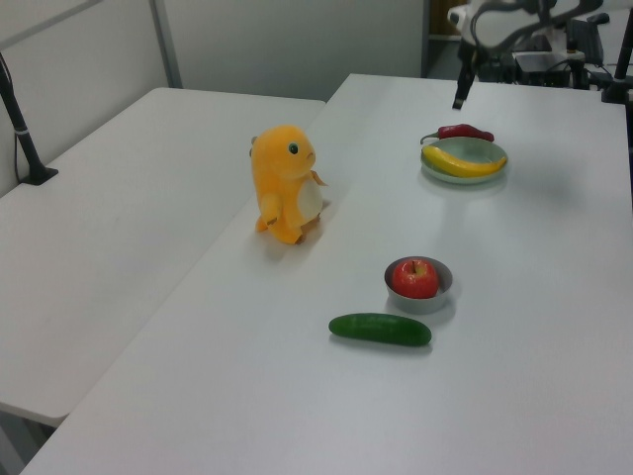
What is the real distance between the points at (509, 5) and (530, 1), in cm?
4.5
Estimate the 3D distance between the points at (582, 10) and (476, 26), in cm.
20.3
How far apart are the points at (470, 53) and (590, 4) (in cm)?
34.1
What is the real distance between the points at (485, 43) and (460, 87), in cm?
19.7
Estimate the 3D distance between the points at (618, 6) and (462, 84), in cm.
38.7
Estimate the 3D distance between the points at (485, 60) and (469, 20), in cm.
10.8
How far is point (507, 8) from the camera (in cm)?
111.9
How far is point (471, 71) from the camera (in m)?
1.370
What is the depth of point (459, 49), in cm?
136.2
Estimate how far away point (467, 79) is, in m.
1.354
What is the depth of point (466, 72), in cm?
137.5
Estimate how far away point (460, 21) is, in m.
1.321
